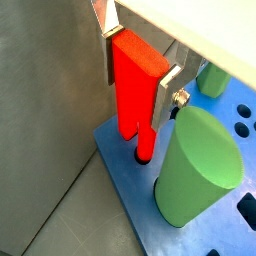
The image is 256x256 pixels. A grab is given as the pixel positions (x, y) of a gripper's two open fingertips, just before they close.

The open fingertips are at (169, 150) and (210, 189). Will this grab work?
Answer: No

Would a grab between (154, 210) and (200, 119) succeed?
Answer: Yes

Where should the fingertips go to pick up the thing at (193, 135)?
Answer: [[153, 133], [233, 213]]

